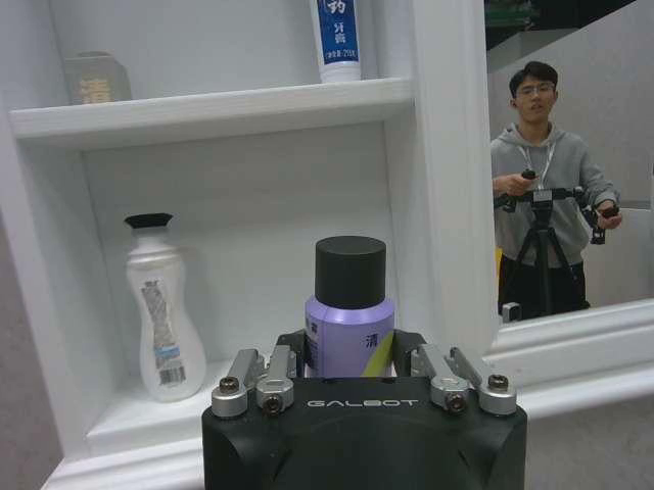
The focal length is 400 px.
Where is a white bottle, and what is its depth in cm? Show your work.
Location: (174, 361)
Endpoints: (151, 215), (178, 399)
Apparent size = sqrt((178 - 151)^2 + (399 - 215)^2) = 186 px
Actual size: about 14.1 cm
Distance = focal length * actual size / apparent size = 400 * 14.1 / 186 = 30.3 cm
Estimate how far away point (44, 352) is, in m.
0.267
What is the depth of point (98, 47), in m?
0.328
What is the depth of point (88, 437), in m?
0.283
